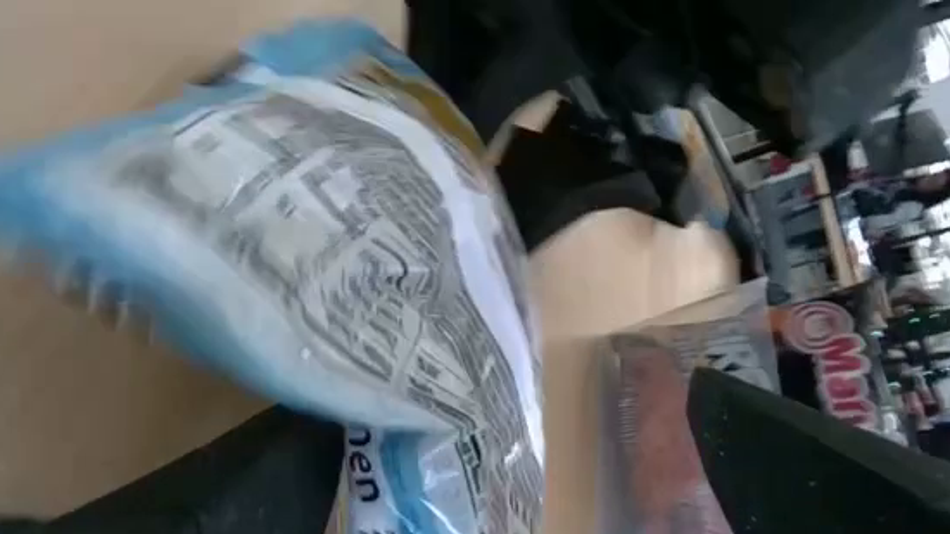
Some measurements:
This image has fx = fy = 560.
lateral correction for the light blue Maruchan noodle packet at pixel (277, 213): Left
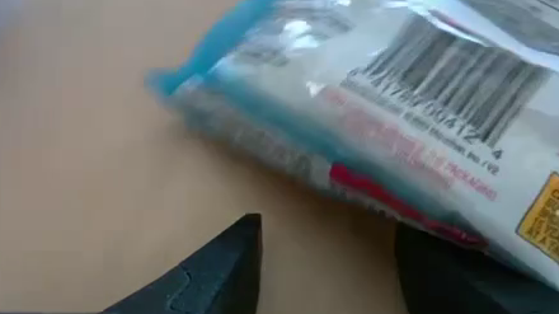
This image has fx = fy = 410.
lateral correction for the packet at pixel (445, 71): Right
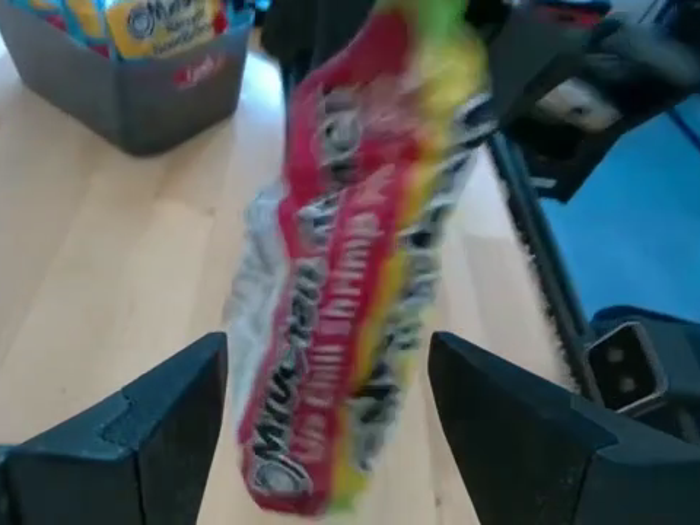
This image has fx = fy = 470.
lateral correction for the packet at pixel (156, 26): Left
